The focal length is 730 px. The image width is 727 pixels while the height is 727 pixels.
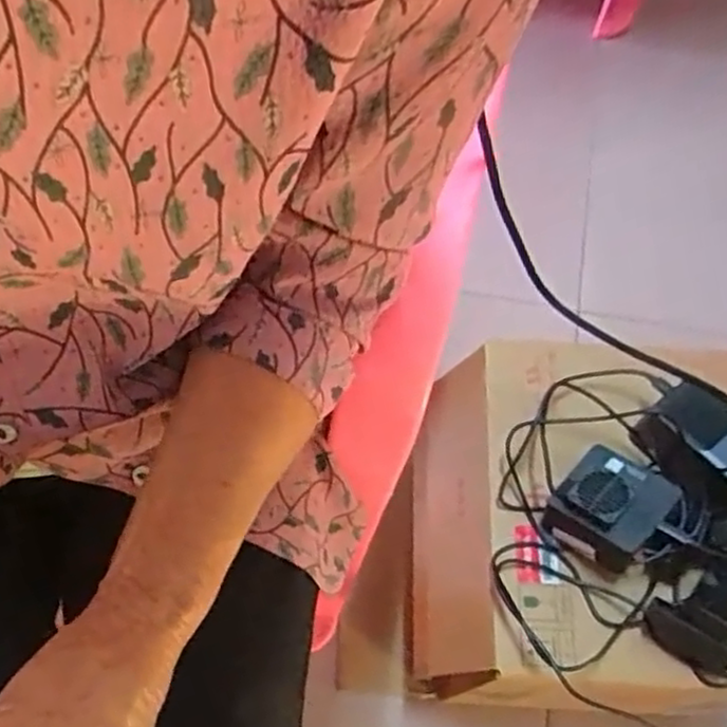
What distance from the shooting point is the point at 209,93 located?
0.231 meters

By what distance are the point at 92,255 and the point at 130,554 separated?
0.376 ft

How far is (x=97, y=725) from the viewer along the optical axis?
215mm

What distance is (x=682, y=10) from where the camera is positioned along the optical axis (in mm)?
1459

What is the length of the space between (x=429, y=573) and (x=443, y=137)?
0.479 meters

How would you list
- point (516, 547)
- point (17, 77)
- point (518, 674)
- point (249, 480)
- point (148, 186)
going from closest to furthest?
point (17, 77), point (148, 186), point (249, 480), point (518, 674), point (516, 547)

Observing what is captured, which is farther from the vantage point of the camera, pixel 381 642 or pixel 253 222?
pixel 381 642

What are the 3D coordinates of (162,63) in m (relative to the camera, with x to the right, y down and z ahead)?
(-0.058, -0.080, 0.219)

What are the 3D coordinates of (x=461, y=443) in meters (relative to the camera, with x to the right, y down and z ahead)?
(0.091, 0.083, 0.713)

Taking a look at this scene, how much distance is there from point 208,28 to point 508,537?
511 millimetres

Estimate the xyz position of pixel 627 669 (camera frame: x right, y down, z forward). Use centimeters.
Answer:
(22.3, 26.3, 60.7)

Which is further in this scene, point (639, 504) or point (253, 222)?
point (639, 504)

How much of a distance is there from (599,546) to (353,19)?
48.2 cm

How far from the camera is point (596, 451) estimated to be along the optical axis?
62.0 cm

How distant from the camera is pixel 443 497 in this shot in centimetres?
70.7

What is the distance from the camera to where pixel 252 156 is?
0.249 meters

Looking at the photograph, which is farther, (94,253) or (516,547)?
(516,547)

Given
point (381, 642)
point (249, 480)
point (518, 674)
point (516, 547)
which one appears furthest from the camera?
point (381, 642)

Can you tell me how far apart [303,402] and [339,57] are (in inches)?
5.99

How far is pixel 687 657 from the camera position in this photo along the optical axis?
583 mm

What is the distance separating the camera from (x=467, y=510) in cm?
66.8

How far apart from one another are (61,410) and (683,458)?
0.528 meters

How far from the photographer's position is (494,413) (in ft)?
2.260
